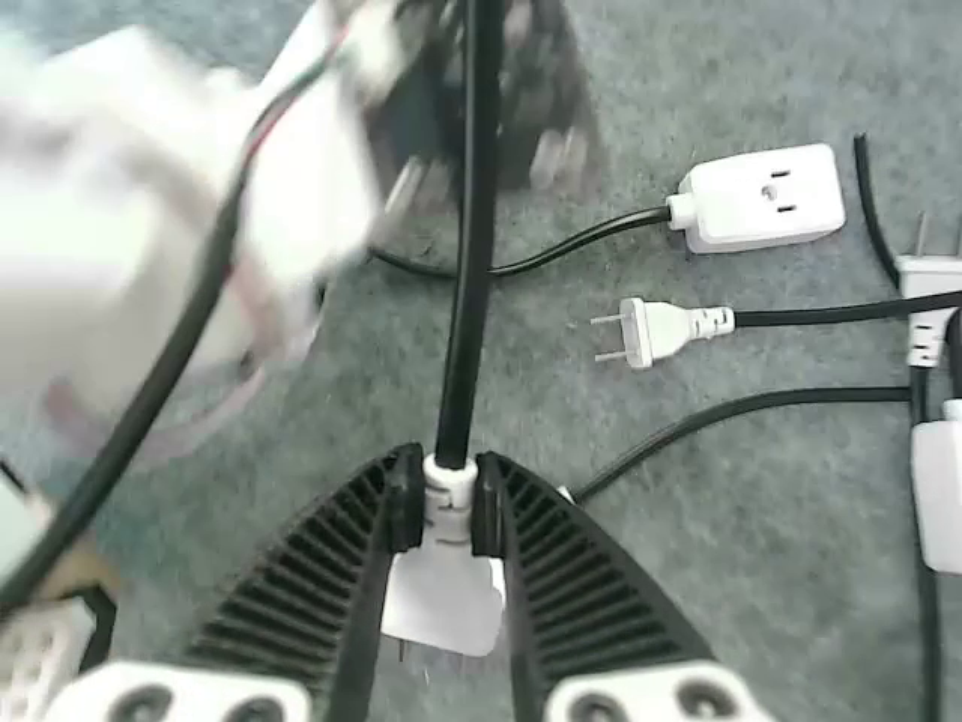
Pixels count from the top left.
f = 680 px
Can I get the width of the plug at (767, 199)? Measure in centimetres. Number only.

3.2

